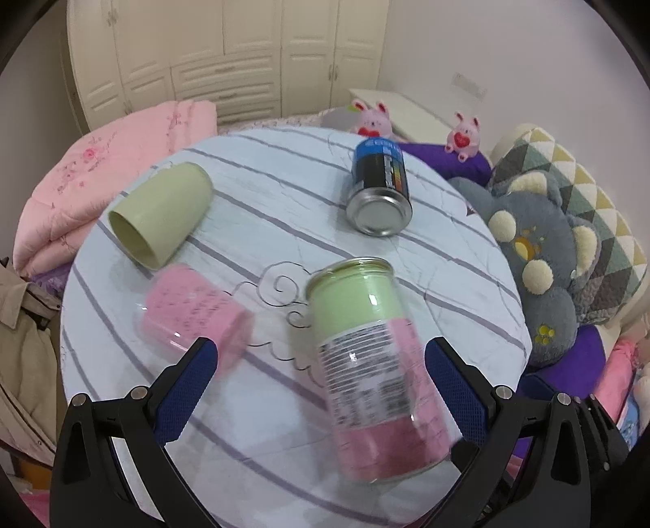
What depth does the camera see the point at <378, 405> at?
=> 10.7 cm
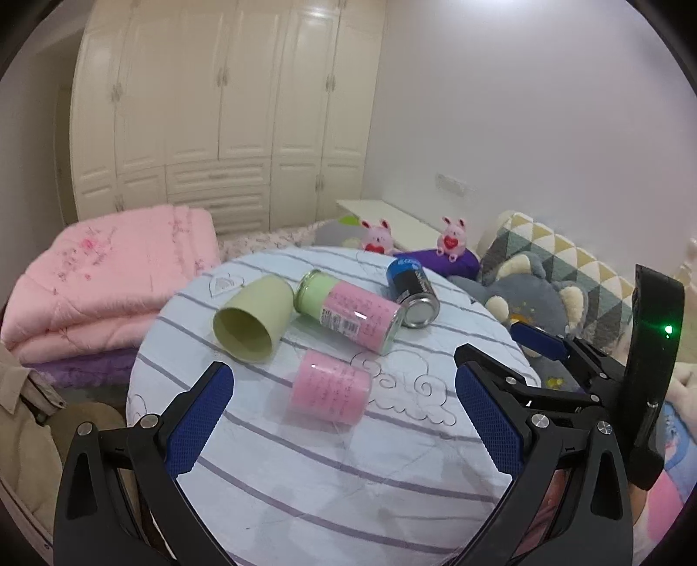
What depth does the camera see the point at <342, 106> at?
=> 173.1 cm
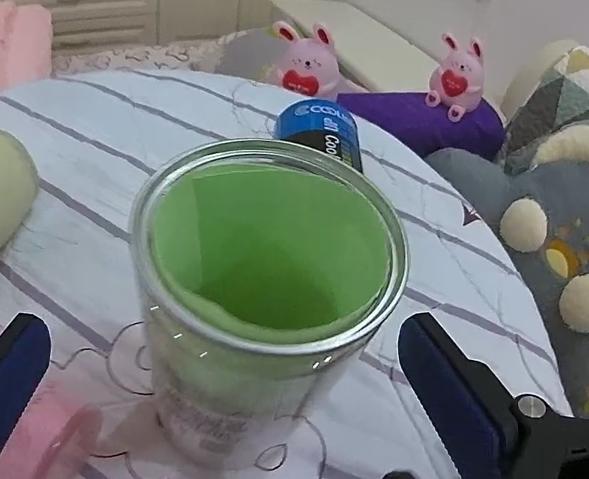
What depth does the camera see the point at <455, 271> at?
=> 28.7 cm
